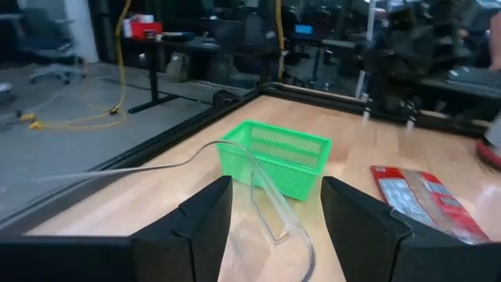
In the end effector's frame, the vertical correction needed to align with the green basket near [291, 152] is 104 mm down.
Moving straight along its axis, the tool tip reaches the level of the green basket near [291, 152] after 299 mm.
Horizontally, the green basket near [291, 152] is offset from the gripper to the right.
